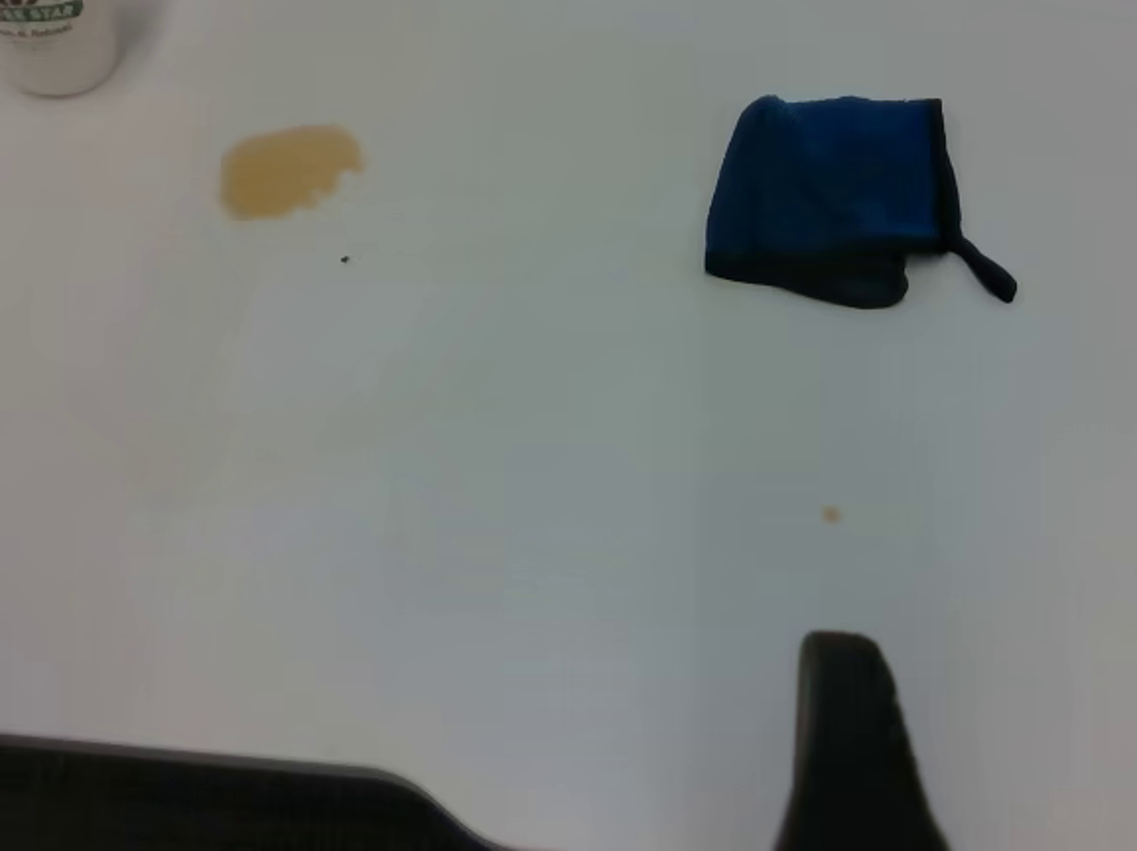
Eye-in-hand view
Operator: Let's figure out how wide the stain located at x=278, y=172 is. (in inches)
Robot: Roughly 2.8 inches.
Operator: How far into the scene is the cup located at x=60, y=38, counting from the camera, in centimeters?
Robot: Somewhere near 61.6 centimeters.
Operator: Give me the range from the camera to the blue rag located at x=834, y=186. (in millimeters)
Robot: About 604 millimeters from the camera.
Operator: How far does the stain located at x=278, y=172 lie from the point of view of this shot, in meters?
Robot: About 0.623 meters from the camera.
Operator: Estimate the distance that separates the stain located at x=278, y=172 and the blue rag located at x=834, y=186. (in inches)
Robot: My estimate is 11.2 inches.
